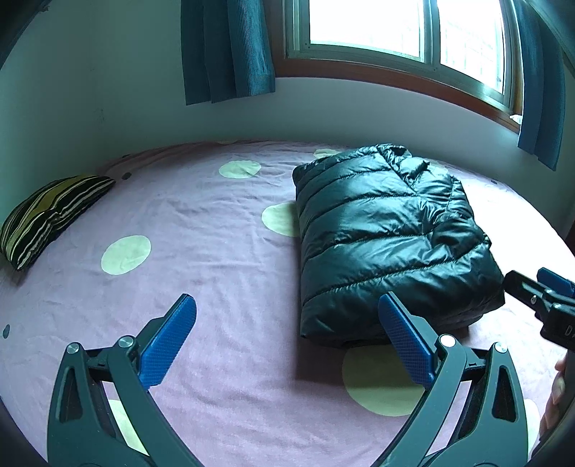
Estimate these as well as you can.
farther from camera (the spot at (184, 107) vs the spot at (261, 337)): spot at (184, 107)
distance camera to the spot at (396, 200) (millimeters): 217
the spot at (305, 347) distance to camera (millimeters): 201
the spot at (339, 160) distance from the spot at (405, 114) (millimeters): 568
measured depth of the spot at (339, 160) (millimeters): 306
